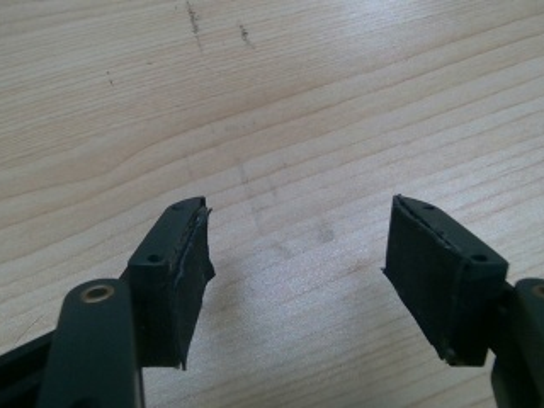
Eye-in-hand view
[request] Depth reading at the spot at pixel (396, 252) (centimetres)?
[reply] That's 9.6 cm.
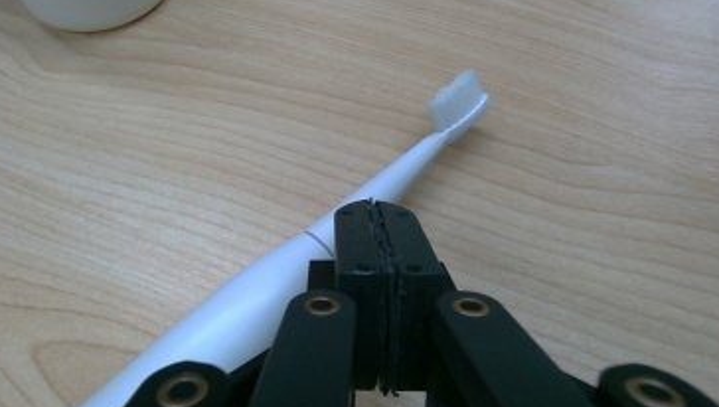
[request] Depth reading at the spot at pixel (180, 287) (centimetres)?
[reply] That's 13.1 cm.
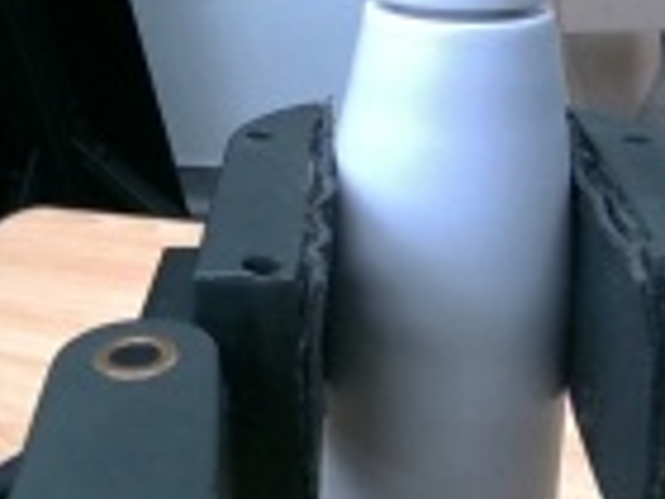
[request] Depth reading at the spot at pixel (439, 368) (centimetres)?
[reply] That's 9.3 cm.
